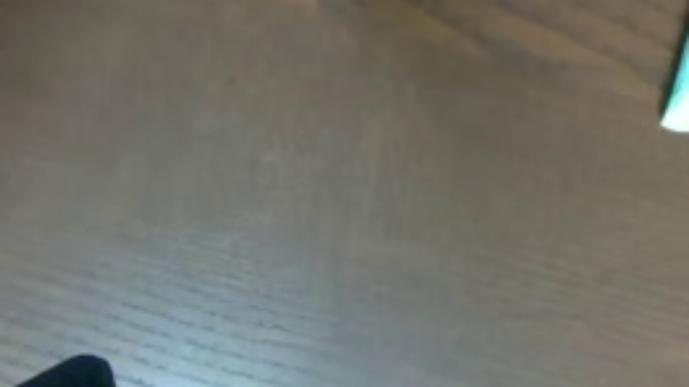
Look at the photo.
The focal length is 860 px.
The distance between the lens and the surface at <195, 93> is 35 centimetres.
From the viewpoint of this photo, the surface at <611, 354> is 36 centimetres away.
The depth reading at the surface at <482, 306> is 36 centimetres.
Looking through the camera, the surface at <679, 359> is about 36 centimetres away.
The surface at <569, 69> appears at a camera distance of 36 centimetres.
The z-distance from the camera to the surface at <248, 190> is 36 centimetres.
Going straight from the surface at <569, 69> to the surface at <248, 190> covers 14 centimetres.
